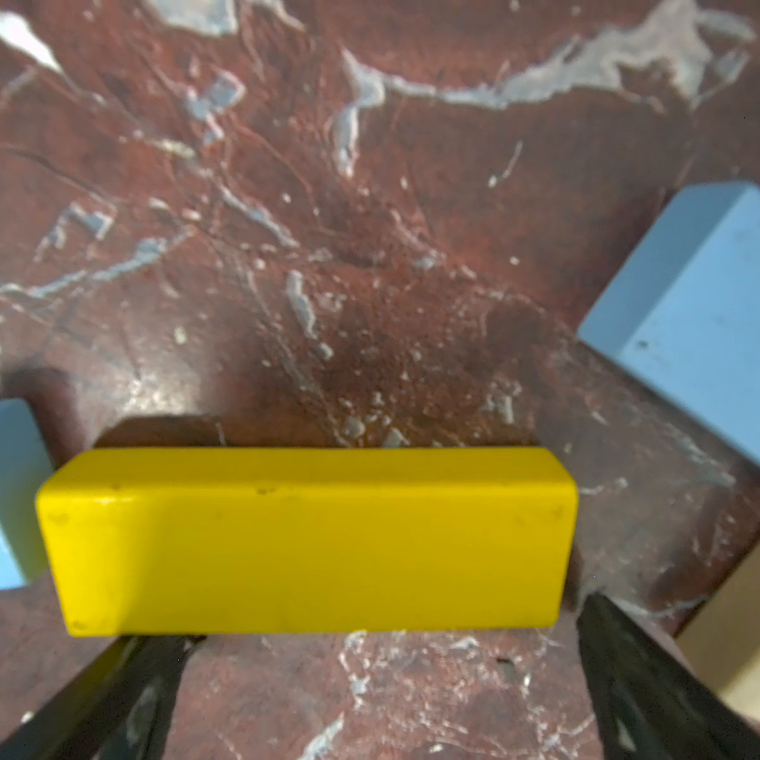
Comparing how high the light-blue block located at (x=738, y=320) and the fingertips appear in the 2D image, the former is higher.
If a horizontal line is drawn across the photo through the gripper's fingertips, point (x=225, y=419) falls above it.
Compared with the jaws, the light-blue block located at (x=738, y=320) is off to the right.
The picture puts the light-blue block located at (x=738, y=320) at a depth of 6 centimetres.
